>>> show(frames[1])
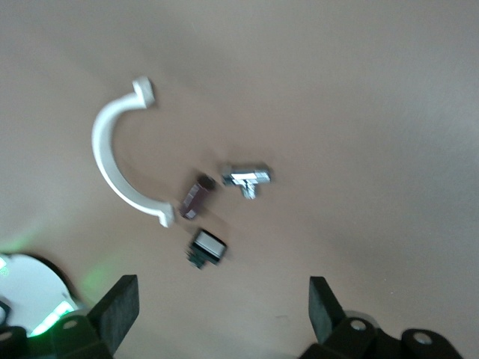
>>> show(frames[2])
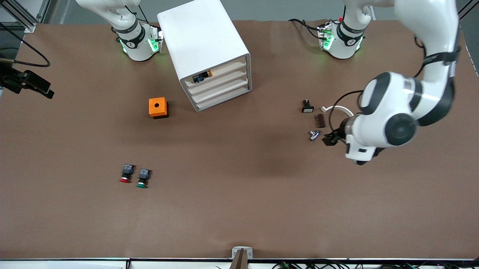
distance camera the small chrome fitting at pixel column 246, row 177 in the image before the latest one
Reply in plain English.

The depth is 0.358 m.

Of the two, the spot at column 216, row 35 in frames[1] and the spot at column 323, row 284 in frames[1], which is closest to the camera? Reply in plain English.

The spot at column 323, row 284 in frames[1], it seems.

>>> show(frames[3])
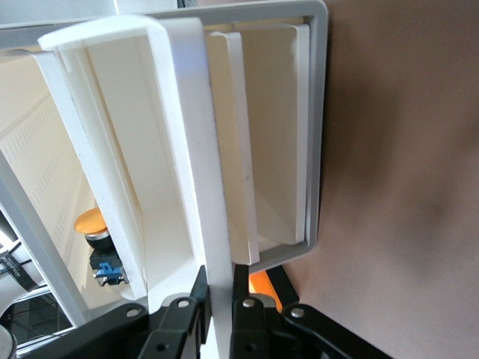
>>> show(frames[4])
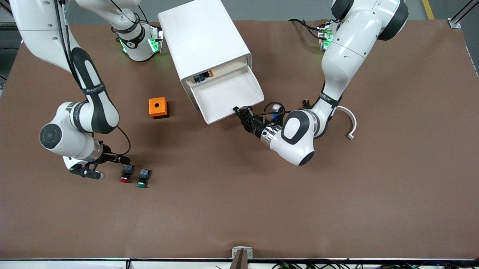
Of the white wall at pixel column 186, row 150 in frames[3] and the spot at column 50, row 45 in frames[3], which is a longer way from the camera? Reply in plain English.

The spot at column 50, row 45 in frames[3] is more distant.

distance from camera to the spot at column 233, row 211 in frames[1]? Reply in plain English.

I'd say 0.407 m.

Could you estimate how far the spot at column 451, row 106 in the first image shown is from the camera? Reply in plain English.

The camera is 0.289 m from the spot at column 451, row 106 in the first image shown.

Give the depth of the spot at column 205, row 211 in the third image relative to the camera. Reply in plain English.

I'd estimate 0.121 m.

